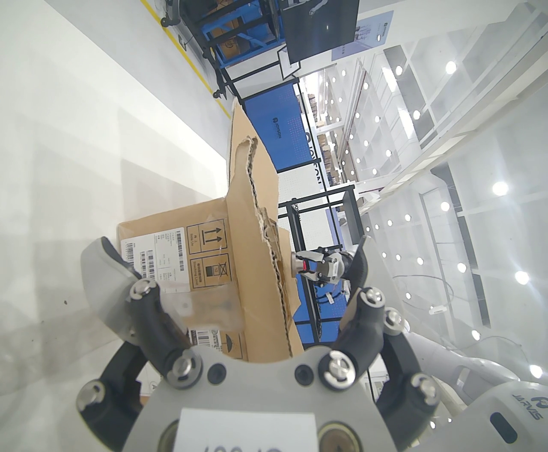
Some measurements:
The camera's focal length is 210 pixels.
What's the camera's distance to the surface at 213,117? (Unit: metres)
Roughly 2.47 m.
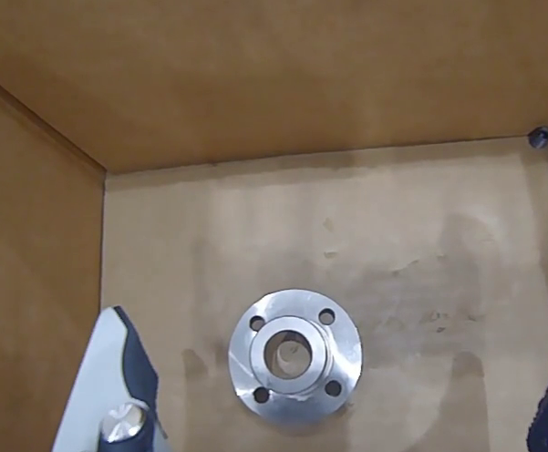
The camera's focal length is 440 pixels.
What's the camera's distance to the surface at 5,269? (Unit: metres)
Roughly 0.16 m.
